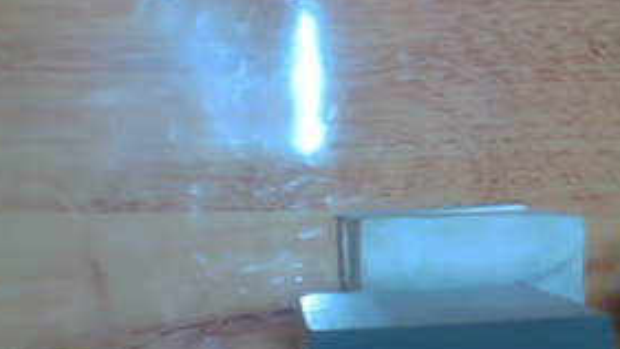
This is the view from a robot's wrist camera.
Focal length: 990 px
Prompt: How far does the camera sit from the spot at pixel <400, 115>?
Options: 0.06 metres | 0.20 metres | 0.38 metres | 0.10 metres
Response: 0.38 metres

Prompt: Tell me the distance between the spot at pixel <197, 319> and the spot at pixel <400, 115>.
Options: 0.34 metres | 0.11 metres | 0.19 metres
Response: 0.11 metres

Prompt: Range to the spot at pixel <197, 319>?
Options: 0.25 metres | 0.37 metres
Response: 0.37 metres

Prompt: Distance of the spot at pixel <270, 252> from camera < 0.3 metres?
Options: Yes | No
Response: No

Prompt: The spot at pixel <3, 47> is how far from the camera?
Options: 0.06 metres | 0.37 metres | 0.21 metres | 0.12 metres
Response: 0.37 metres

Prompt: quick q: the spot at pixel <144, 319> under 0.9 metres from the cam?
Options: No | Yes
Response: Yes

